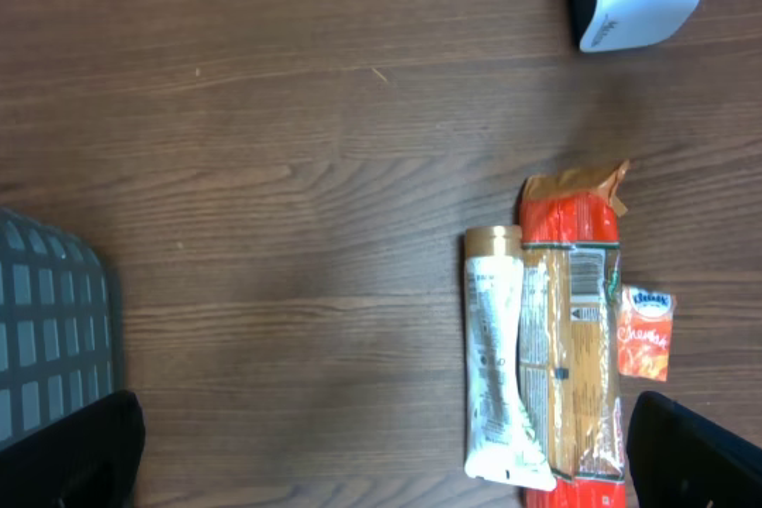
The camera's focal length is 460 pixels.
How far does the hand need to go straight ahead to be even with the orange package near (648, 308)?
25.2cm
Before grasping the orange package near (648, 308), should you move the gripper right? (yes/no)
yes
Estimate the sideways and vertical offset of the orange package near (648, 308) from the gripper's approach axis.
right by 22.4cm; down by 13.4cm
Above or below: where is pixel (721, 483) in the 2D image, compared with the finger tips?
below
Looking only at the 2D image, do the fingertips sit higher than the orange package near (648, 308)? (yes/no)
no
